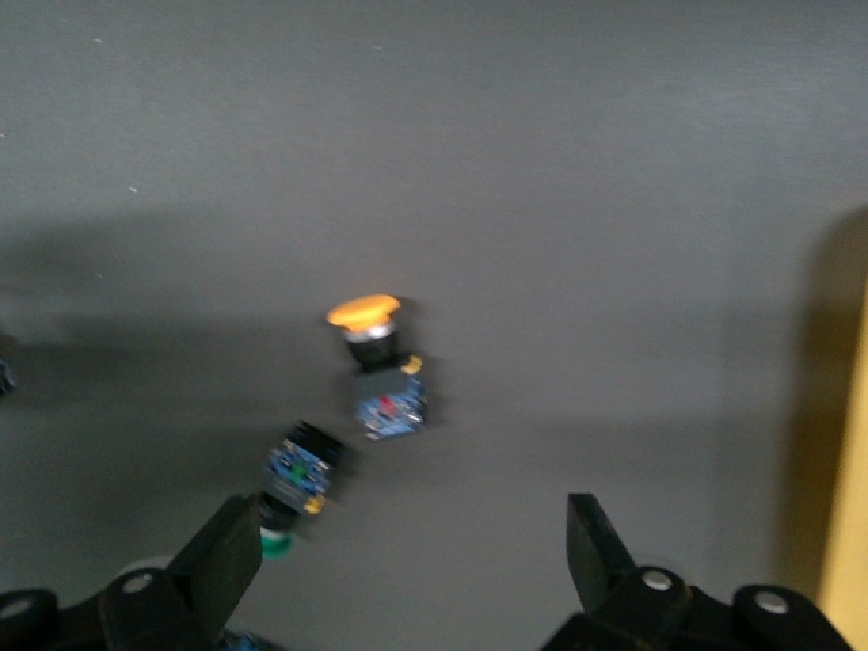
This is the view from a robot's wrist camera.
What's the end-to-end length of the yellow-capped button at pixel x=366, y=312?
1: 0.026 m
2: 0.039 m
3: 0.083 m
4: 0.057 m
2
